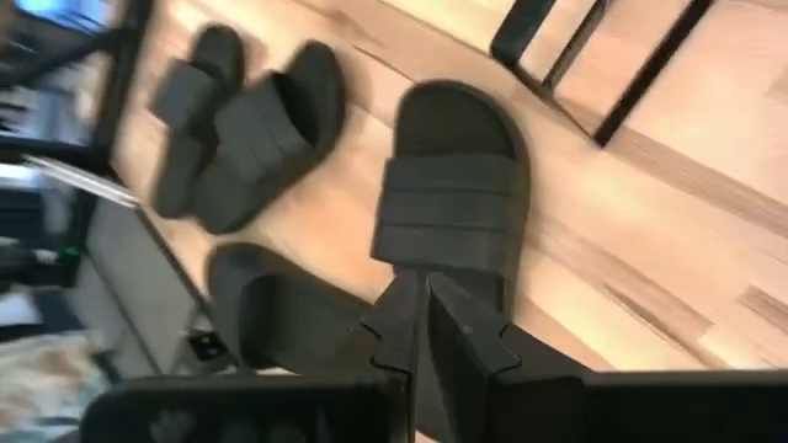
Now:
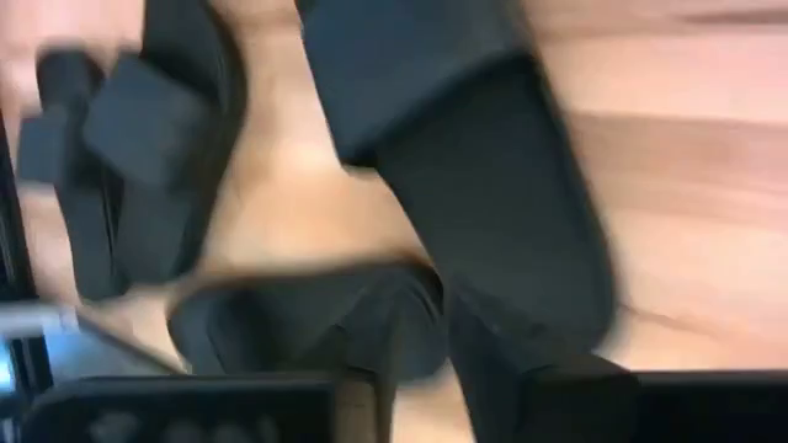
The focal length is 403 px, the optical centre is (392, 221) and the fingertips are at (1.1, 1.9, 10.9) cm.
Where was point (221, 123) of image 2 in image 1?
[309, 158]
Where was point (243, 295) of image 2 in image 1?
[270, 277]
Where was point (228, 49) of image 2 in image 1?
[339, 114]
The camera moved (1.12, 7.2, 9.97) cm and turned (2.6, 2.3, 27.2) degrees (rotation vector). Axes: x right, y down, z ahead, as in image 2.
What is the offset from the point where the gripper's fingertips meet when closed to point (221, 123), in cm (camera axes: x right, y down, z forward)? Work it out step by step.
Same point in image 1: (309, 158)
Lens distortion: small
Corrected for the turn = (309, 158) rotated by (-2.6, -2.3, -27.2) degrees = (277, 224)
Shift in y = 224 - 123 = 101 px
Pixels from centre = 224 - 221 = 3 px
Depth = (focal length * move down - pixels from centre * move ahead) / shift = (403 * 7.2 - 3 * 9.97) / 101 = (2901.6 - 29.91) / 101 = 2871.69 / 101 = 28.4 cm
Right of the camera = (x - centre x) * depth / focal length = (221 - 392) * 28.4 / 403 = -12.1 cm
Down from the camera = (y - centre y) * depth / focal length = (123 - 221) * 28.4 / 403 = -6.9 cm
From the fingertips = (right, down, depth) - fingertips = (-12.1, -6.9, 28.4) - (1.1, 1.9, 10.9) = (-13.2, -8.8, 17.5) cm
Between the fingers? no
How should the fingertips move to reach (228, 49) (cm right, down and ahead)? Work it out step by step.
Same point in image 1: (339, 114)
Lens distortion: small
Corrected for the turn = (339, 114) rotated by (-2.6, -2.3, -27.2) degrees = (285, 172)
Shift in y = 172 - 49 = 123 px
Pixels from centre = 172 - 221 = -49 px
Depth = (focal length * move down - pixels from centre * move ahead) / shift = (403 * 7.2 - (-49) * 9.97) / 123 = (2901.6 - (-488.53)) / 123 = 3390.13 / 123 = 27.6 cm
Right of the camera: about -11.4 cm
Down from the camera: about -11.9 cm
From the fingertips = (right, down, depth) - fingertips = (-11.4, -11.9, 27.6) - (1.1, 1.9, 10.9) = (-12.5, -13.8, 16.7) cm
Between the fingers? no
